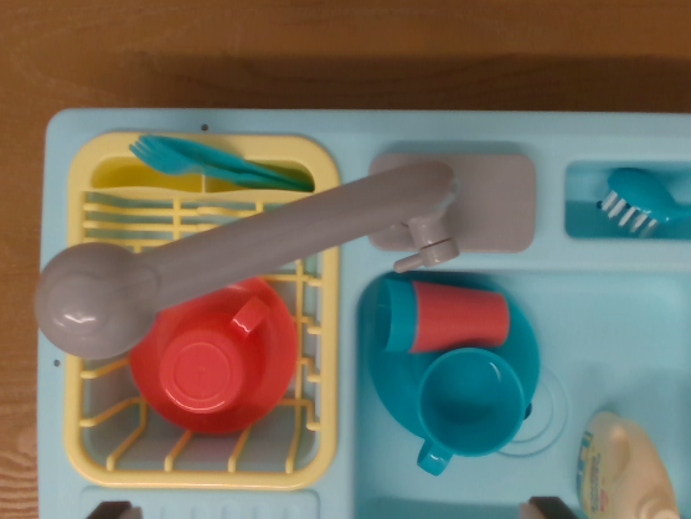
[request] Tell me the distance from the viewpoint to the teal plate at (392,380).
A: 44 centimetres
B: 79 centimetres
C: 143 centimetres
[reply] A
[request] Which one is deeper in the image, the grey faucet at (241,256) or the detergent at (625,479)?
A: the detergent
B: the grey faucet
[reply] A
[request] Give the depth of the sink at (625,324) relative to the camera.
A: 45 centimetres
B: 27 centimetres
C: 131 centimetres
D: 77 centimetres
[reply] A
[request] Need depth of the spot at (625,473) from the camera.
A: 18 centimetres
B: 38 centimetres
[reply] B
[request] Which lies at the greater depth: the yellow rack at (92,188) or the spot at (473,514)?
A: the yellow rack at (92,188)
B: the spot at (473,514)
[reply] B
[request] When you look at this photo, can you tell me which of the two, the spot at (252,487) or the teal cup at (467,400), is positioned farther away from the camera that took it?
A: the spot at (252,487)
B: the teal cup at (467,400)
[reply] B
